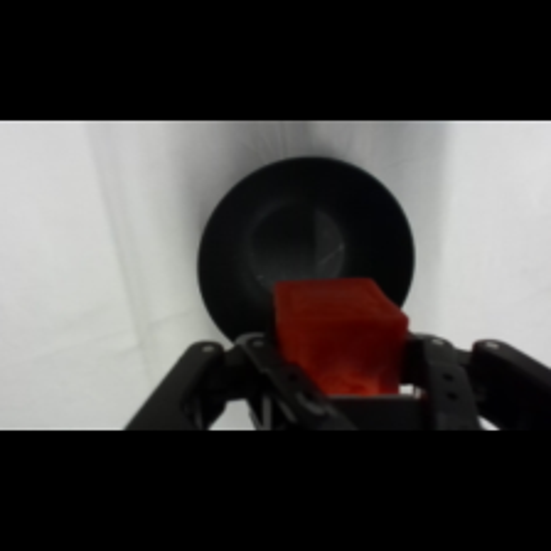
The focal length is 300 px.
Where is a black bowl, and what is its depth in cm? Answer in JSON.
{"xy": [296, 220], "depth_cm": 28.8}
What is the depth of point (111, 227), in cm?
28.3
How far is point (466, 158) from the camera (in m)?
0.281
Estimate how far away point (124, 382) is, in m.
0.330
